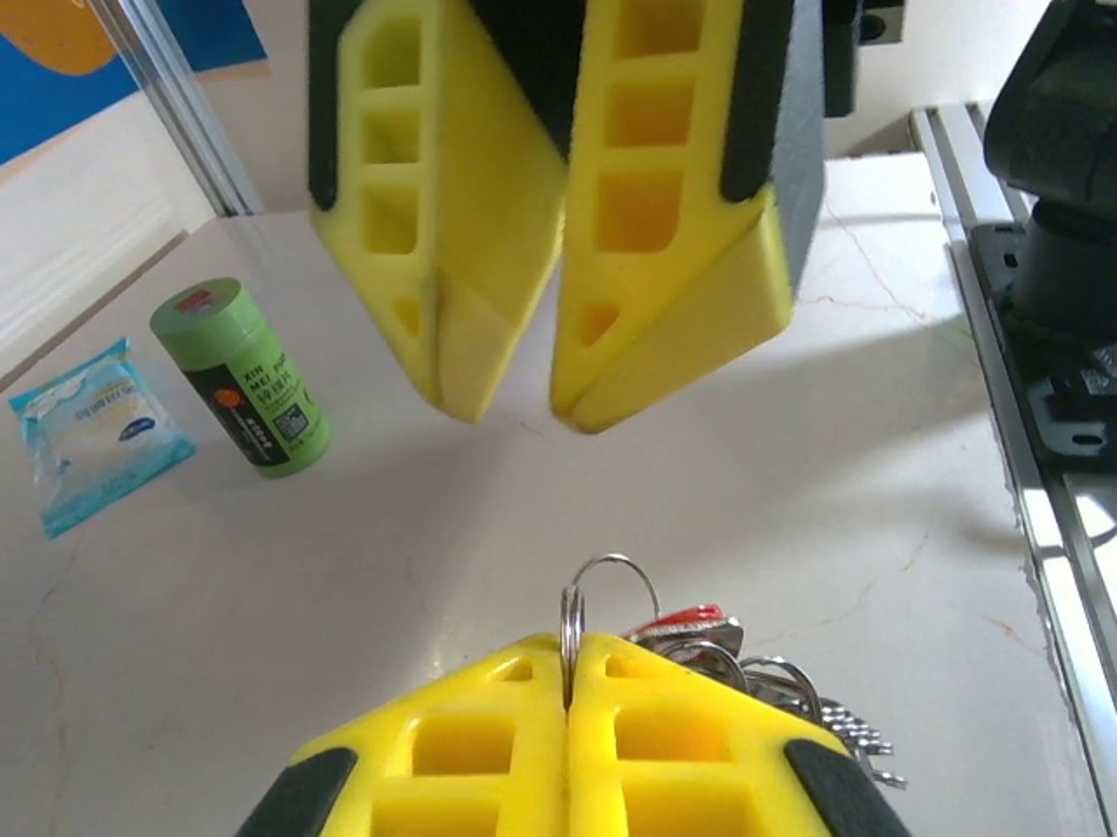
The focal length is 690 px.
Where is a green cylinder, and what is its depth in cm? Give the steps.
Location: (212, 326)
Edges: (184, 290), (308, 463)
Size in pixels = sqrt((308 - 184)^2 + (463 - 290)^2) = 213 px
Real size: about 11.3 cm
Depth = focal length * real size / size in pixels = 690 * 11.3 / 213 = 36.6 cm
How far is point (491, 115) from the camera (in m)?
0.11
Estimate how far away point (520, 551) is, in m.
0.32
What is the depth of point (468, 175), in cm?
10.2
